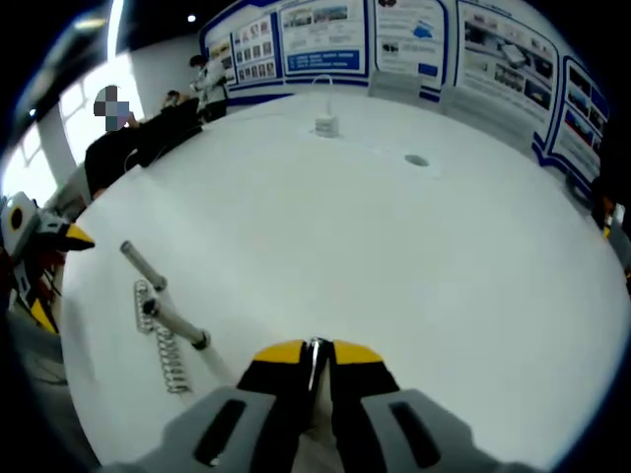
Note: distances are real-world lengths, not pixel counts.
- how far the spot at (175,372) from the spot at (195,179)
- 279 mm
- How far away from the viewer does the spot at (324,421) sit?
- 87 mm
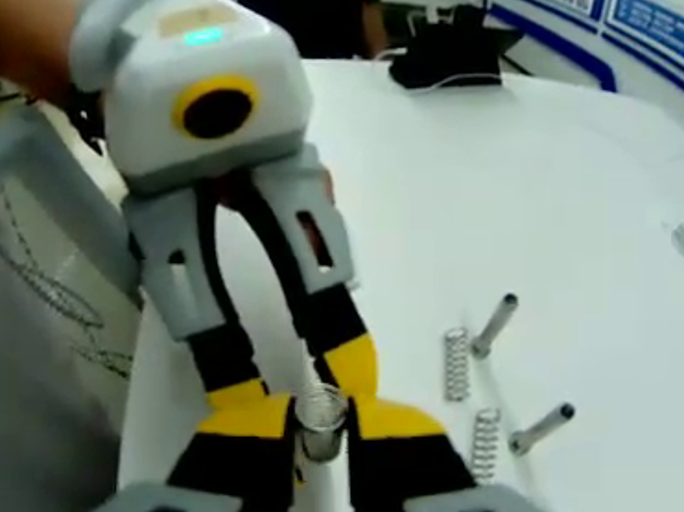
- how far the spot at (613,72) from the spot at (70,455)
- 3127 mm
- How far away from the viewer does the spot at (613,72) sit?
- 2016 mm
